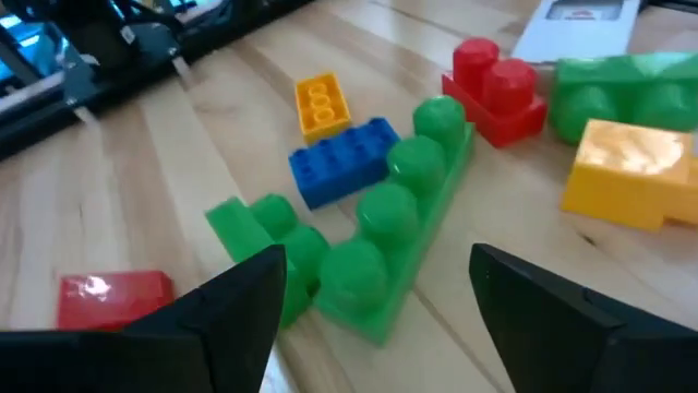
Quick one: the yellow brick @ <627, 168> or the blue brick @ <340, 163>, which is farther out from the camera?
The blue brick
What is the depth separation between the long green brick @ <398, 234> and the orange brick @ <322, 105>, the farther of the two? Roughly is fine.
85 millimetres
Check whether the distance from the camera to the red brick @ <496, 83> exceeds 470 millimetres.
No
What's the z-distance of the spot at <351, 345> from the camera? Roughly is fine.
153 millimetres
